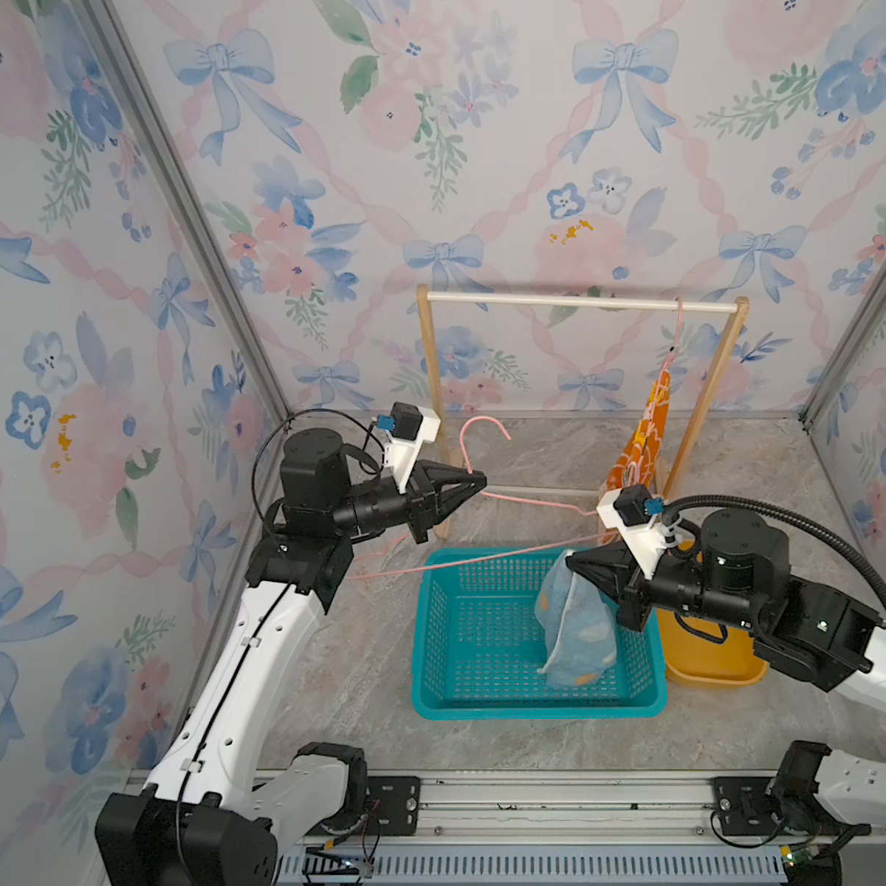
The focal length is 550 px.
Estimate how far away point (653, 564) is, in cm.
56.6
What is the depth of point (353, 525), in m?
0.593
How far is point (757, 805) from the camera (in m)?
0.753
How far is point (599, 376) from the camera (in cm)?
120.0
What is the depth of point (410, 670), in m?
0.780
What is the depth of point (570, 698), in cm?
85.3
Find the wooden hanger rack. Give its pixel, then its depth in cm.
(430, 325), 78.0 cm
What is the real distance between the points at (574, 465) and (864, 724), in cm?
64.7
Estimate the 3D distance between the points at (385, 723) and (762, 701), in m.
0.579
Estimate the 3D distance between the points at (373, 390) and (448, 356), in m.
0.199
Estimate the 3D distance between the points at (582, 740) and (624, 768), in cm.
6.9
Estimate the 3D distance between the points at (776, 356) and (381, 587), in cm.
91.5
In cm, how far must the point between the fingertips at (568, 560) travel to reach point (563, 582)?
3.8
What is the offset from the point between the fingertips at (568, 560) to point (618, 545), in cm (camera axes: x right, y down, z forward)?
5.0, -2.2, -3.8
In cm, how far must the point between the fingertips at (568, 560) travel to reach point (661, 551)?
10.6
